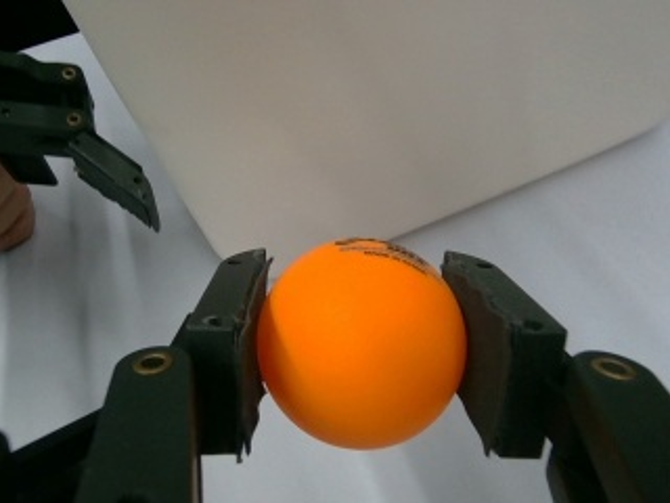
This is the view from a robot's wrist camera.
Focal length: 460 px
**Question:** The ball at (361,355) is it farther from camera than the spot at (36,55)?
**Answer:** no

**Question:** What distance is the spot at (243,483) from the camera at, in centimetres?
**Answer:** 17.0 cm.

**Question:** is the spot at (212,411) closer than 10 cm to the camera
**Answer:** yes

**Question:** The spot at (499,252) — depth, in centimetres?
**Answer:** Maybe 21.4 cm.

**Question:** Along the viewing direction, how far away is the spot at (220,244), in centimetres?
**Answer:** Estimated at 18.2 cm.

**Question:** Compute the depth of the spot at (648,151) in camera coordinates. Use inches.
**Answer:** Estimated at 9.4 in.

